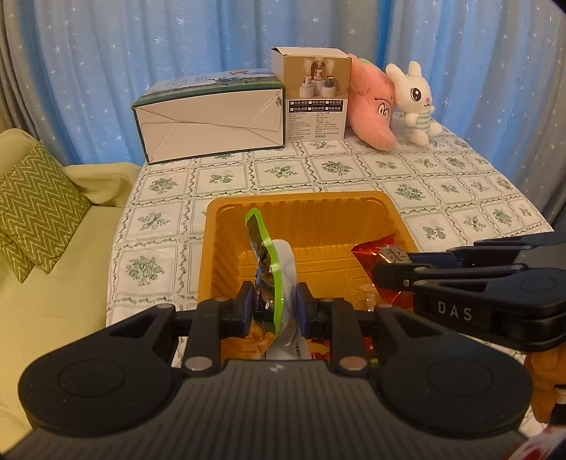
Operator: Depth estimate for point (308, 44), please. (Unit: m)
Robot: 0.627 m
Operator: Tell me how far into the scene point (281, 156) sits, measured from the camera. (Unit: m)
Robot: 0.480 m
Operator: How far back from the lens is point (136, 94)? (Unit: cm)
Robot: 74.7 cm
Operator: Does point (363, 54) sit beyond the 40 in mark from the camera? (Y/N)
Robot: N
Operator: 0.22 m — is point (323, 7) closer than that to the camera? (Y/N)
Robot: N
